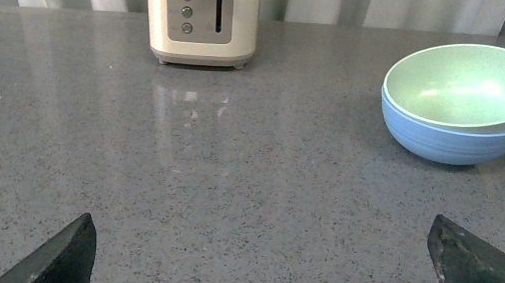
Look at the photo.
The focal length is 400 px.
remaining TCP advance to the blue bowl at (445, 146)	22.8 centimeters
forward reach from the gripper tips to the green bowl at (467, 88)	32.4 centimeters
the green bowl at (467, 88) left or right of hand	right
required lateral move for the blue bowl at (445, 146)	right
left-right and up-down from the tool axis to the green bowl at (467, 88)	right 25.8 centimeters; down 9.2 centimeters
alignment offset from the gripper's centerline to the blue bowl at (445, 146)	right 19.1 centimeters; down 10.9 centimeters
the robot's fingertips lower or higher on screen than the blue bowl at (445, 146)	lower
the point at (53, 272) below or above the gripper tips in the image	below
